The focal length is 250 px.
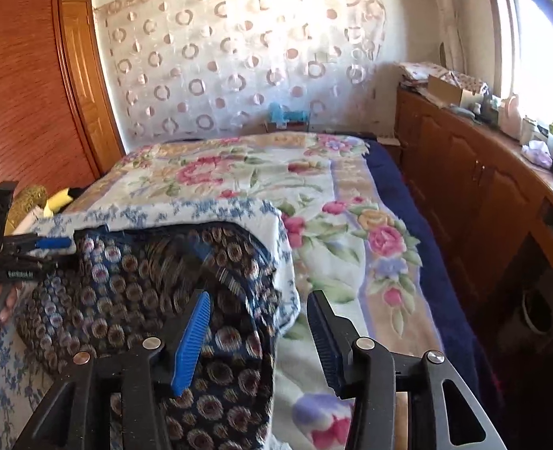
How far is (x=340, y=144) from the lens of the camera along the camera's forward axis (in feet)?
3.85

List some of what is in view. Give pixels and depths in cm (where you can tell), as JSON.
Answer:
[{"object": "bed", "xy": [392, 184], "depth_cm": 87.5}, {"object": "wooden wardrobe", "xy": [15, 92]}, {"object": "long wooden cabinet", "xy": [473, 184], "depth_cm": 85.3}]

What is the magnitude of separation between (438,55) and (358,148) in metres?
1.28

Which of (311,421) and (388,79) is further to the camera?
(388,79)

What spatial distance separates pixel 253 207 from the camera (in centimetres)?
31.4

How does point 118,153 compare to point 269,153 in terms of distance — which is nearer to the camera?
point 269,153

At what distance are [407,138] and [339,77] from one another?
0.65 metres

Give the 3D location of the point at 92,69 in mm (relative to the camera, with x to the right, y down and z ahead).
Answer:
(-1507, -1337, 1370)

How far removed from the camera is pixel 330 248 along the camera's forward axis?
627 millimetres

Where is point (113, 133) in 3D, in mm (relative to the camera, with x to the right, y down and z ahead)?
(-1460, -855, 1823)

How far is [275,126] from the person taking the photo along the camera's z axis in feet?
5.70

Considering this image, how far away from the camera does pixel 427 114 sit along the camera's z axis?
46.42 inches

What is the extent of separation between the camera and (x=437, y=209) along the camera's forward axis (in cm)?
120.0

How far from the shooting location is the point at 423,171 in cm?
133.5

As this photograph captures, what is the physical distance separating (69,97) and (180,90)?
100.6cm

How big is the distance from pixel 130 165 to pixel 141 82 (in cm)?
106.7

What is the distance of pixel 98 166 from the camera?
117.6cm

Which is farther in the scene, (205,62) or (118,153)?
(118,153)
